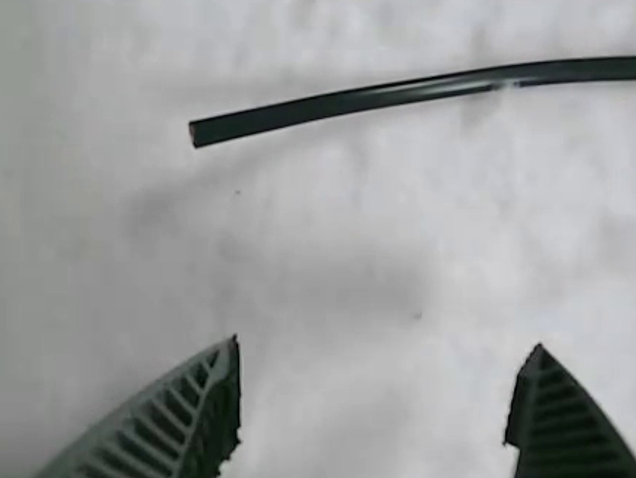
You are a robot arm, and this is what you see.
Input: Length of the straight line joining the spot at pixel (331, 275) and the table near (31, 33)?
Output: 9.6 centimetres
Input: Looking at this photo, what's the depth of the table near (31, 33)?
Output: 16.2 centimetres
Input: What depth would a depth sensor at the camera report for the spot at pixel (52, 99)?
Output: 16.1 centimetres
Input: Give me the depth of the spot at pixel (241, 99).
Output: 15.6 centimetres
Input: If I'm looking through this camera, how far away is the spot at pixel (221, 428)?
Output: 10.5 centimetres
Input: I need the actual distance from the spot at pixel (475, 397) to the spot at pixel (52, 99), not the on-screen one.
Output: 12.3 centimetres
